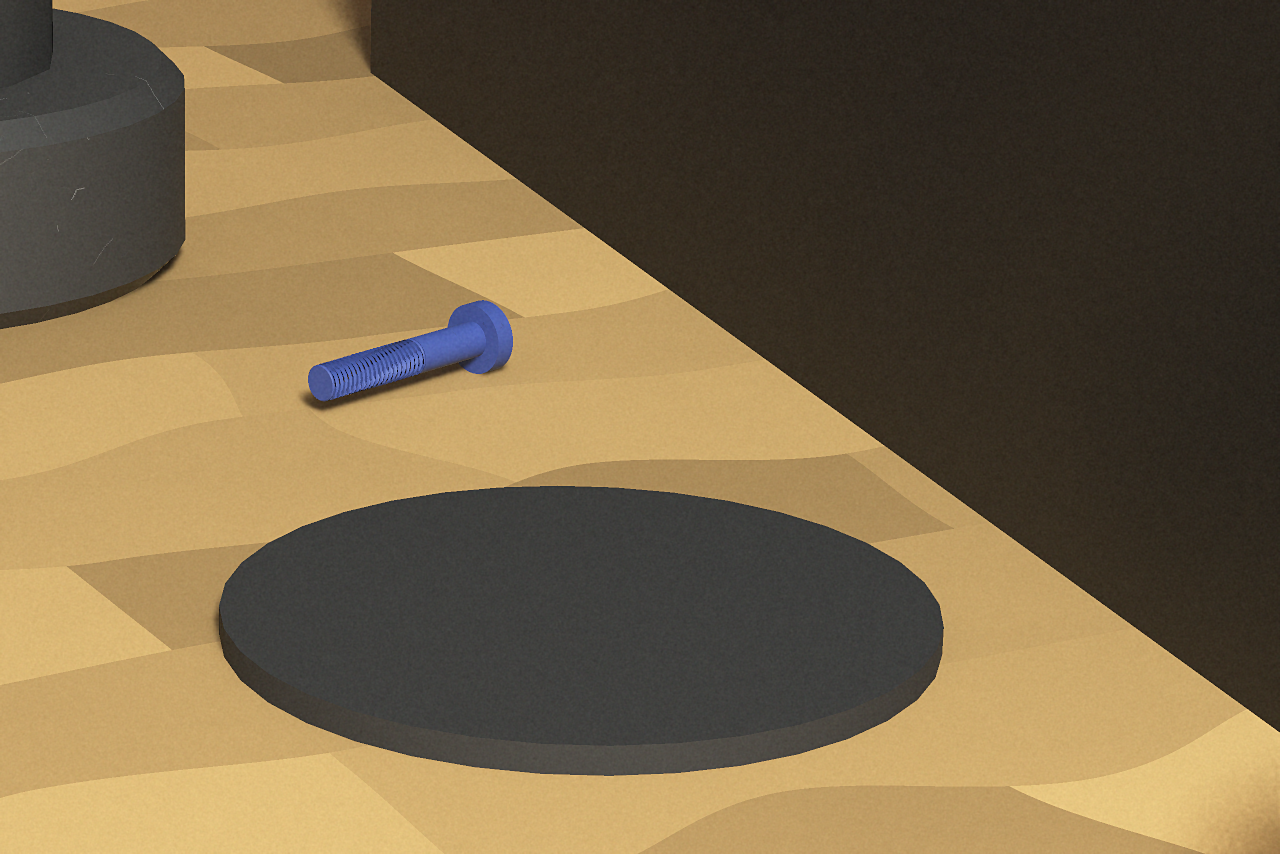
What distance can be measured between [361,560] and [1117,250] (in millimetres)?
111

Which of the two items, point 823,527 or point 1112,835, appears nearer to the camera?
point 1112,835

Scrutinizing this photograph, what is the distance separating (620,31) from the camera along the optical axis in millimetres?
718

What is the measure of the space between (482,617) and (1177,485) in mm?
94

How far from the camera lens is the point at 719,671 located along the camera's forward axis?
0.529 metres

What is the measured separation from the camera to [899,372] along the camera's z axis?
0.623 m

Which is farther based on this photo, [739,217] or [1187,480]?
[739,217]

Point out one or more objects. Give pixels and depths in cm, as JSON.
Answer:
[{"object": "coaster", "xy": [581, 630], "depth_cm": 54.1}]

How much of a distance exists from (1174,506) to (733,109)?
6.00 inches

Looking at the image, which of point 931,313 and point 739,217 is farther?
point 739,217

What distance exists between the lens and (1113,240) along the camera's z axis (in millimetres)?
556

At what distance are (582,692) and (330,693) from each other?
1.25 inches

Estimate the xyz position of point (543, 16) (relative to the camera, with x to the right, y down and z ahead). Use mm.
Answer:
(-18, -75, 753)

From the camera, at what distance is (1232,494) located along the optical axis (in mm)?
532

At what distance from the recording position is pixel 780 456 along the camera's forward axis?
62.4 centimetres

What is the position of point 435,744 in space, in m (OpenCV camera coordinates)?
(-0.025, 0.039, 0.508)

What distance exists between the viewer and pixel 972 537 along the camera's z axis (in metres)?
0.593

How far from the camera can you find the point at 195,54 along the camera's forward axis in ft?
2.826
